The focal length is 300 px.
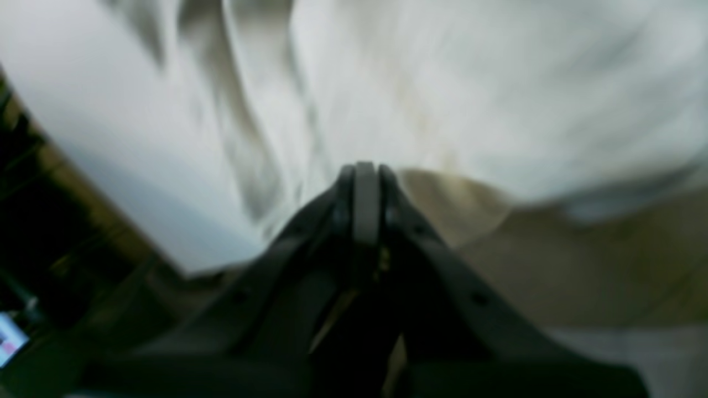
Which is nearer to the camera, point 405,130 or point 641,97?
point 641,97

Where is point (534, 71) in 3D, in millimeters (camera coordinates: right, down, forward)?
(59, -45, 102)

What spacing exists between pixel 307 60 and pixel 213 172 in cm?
12.3

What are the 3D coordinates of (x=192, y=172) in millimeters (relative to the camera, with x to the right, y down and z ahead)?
(-127, -22, 227)

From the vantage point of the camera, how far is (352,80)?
0.13 metres

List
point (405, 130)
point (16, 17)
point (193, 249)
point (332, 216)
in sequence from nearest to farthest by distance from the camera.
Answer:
point (332, 216)
point (405, 130)
point (16, 17)
point (193, 249)

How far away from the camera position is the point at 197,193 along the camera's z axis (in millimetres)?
244

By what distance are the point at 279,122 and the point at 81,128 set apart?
22.4 centimetres

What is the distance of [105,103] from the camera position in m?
0.22

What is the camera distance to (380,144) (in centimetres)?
14.4

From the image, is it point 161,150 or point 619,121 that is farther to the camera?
point 161,150

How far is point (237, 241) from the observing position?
0.866ft

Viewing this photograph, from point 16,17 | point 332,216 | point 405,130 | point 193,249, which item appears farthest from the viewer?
point 193,249

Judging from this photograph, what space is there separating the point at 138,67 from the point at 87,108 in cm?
9.6

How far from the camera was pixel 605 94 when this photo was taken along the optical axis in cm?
9.7

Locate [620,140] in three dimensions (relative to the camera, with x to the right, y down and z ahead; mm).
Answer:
(91, -21, 103)

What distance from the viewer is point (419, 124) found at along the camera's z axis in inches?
5.12

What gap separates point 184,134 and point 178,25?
0.238ft

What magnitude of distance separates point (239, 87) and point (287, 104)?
0.100 feet

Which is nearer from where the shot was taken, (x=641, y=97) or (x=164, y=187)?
(x=641, y=97)

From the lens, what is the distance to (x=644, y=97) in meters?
0.09

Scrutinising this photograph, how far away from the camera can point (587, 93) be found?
9.9 centimetres

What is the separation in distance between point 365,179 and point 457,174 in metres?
0.06
